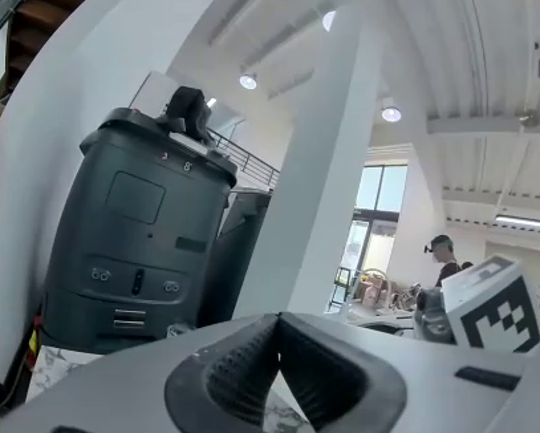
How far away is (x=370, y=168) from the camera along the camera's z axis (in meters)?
6.015

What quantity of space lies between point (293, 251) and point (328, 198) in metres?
0.193

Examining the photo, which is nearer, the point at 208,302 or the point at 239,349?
the point at 239,349

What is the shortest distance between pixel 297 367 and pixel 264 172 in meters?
7.068

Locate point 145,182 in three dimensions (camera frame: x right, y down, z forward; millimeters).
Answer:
(-376, -103, 548)

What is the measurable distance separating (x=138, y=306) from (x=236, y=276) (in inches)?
20.33

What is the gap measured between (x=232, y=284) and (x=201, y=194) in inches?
21.25

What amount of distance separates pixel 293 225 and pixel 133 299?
22.37 inches

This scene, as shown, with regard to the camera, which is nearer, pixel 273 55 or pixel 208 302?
pixel 208 302

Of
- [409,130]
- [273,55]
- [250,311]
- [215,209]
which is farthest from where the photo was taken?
[273,55]

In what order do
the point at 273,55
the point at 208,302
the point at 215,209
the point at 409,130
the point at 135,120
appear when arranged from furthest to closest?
the point at 273,55 → the point at 409,130 → the point at 208,302 → the point at 215,209 → the point at 135,120

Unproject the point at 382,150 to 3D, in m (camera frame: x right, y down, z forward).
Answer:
(3.372, -1.994, 5.368)

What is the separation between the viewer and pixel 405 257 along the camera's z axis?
4527 millimetres

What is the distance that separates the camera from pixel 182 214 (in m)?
0.638

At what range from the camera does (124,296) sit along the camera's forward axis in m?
0.521

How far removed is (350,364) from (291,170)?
2.280 ft

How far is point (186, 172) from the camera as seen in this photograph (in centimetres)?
63.1

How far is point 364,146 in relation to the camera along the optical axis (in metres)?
0.708

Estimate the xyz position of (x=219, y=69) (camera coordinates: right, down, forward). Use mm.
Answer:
(-1314, -3773, 4431)

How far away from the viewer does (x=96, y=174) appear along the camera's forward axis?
18.45 inches

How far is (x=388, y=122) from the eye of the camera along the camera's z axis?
16.445 ft

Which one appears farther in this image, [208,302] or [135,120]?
[208,302]

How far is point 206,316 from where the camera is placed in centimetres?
100.1
